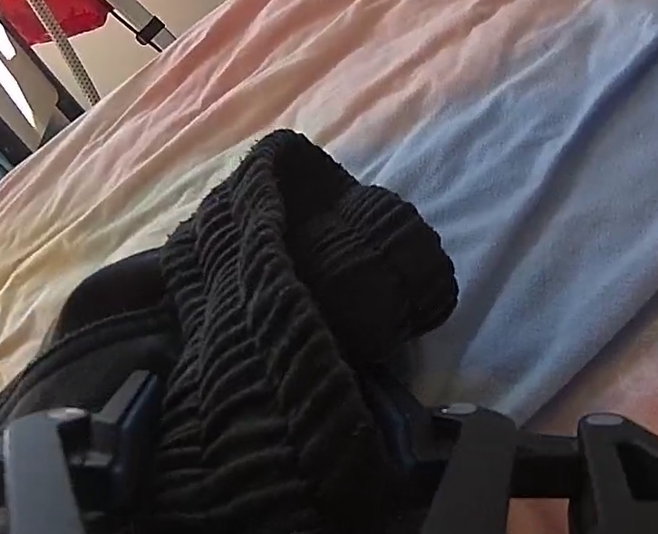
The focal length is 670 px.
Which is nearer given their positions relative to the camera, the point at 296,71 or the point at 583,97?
the point at 583,97

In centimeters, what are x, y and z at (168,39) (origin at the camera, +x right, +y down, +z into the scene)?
(-29.0, -41.7, 116.2)

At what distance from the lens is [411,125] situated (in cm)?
36.4

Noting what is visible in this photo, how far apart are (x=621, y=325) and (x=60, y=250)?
468 millimetres

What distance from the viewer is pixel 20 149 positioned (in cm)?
108.5

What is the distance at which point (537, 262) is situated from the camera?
0.249m

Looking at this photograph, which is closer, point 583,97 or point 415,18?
point 583,97

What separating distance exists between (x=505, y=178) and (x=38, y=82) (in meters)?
1.240

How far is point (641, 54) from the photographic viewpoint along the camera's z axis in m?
0.267

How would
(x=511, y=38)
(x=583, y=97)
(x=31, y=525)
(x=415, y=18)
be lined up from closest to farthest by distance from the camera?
1. (x=31, y=525)
2. (x=583, y=97)
3. (x=511, y=38)
4. (x=415, y=18)

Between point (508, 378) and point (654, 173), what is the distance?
0.313 feet

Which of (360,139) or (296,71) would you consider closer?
(360,139)

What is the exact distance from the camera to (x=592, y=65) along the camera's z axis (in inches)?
11.69

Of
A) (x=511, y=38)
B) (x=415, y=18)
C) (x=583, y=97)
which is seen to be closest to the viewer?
(x=583, y=97)

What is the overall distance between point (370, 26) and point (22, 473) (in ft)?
1.426

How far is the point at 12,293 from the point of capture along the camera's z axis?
0.557m

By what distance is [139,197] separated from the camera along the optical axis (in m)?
0.515

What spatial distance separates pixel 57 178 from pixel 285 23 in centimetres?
28.1

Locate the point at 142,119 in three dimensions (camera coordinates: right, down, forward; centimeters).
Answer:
(-16.6, -13.3, 58.0)

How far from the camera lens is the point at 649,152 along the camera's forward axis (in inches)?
9.49

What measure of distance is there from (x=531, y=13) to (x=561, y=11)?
0.060 feet

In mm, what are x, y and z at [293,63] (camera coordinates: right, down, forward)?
(-25, -147, 475)

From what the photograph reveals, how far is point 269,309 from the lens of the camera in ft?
0.405
